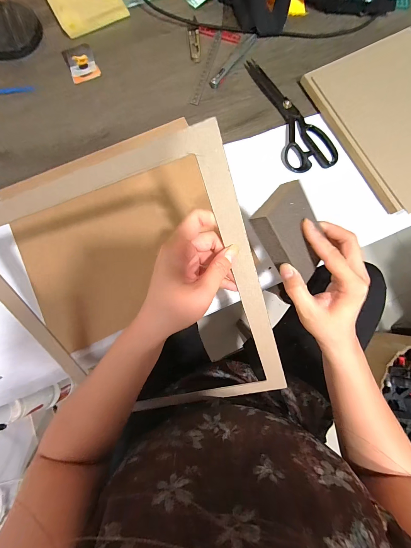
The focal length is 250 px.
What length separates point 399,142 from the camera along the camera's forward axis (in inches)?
16.28

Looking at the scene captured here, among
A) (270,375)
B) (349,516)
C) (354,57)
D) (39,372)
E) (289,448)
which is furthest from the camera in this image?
(354,57)

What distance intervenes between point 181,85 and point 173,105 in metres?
0.042

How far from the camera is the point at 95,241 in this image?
0.404 m

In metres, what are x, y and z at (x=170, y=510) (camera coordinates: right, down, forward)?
(-0.029, 0.198, 0.205)

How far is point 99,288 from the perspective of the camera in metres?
0.394

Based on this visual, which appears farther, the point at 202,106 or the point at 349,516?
the point at 202,106

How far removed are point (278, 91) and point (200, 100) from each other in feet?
0.465

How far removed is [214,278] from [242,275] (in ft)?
0.153

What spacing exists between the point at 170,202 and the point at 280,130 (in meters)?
0.240

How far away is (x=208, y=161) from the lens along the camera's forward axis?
0.210 metres

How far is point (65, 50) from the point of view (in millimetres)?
454

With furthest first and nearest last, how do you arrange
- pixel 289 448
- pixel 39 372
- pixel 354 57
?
pixel 354 57
pixel 39 372
pixel 289 448

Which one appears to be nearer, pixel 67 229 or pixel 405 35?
pixel 67 229

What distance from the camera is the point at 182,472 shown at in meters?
0.238

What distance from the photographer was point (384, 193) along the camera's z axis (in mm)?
406

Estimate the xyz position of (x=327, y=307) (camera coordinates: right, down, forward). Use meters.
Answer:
(0.133, 0.037, 0.266)

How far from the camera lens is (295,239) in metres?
0.263

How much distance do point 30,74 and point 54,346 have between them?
489 millimetres

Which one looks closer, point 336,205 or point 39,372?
point 39,372

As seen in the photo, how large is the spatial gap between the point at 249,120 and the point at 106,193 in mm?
284

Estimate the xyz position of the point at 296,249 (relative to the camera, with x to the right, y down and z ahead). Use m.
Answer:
(0.097, -0.026, 0.262)

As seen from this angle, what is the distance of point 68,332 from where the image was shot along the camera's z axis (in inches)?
14.32
